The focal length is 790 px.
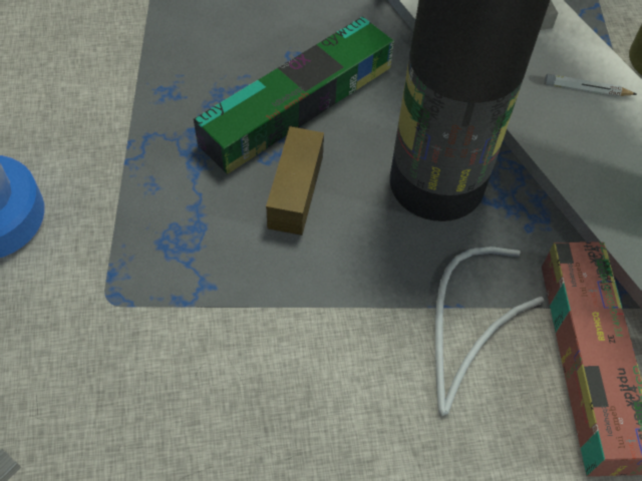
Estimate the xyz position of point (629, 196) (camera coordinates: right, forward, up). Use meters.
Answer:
(0.275, 0.708, 0.039)

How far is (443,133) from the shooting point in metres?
0.612

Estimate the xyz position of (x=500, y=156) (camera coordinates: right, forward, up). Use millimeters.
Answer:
(169, 750, 79)

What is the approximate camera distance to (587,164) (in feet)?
2.383

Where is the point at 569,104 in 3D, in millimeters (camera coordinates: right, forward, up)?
(239, 766, 131)

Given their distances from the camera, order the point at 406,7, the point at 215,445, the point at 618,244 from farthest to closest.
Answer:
the point at 406,7 > the point at 618,244 > the point at 215,445

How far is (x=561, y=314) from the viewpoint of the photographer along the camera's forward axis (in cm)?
63.7

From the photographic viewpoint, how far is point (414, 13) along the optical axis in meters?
0.829

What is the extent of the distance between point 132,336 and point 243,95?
0.243 meters

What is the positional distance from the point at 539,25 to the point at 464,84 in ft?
0.206

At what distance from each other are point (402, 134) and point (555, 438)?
10.53 inches

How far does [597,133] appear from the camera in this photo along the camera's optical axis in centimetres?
74.7

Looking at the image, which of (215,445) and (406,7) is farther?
(406,7)

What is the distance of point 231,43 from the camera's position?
0.821 m

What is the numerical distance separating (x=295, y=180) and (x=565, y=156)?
0.252 meters

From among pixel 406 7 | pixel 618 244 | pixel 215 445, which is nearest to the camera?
pixel 215 445

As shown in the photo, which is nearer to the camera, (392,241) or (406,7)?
(392,241)

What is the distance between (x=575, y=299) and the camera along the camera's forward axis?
2.043ft

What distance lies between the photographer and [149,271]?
0.673 metres

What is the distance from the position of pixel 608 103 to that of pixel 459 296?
0.260 m

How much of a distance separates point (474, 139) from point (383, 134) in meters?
0.160

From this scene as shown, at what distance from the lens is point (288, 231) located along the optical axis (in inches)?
27.42

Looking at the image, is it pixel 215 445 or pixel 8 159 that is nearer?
pixel 215 445
